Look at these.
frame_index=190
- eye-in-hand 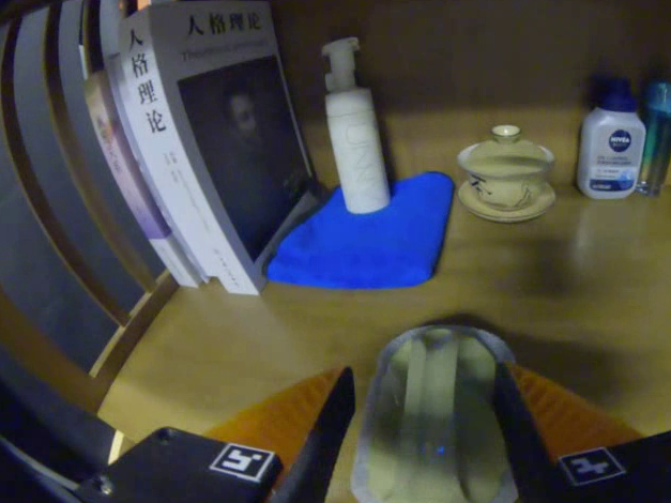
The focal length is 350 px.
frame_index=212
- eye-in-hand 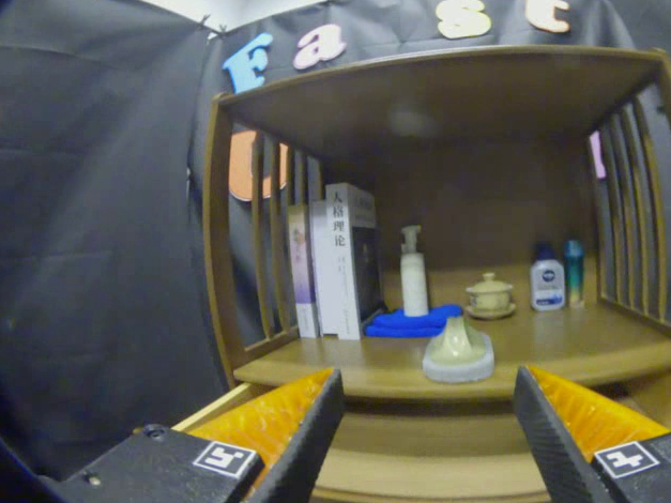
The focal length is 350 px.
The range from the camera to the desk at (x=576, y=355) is 29.6 cm.
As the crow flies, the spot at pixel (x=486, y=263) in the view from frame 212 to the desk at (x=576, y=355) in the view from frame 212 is 31.8 cm.
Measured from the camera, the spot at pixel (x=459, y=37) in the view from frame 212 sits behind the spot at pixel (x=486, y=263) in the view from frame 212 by 43.7 cm.
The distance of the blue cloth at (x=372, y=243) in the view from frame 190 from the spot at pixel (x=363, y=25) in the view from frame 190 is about 22.7 cm.
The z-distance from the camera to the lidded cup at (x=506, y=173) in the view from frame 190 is 22.7 cm.
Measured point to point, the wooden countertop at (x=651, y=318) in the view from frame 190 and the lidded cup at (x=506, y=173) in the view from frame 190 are 16.0 cm apart.
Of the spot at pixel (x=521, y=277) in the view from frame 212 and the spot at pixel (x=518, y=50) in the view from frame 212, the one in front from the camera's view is the spot at pixel (x=518, y=50) in the view from frame 212.
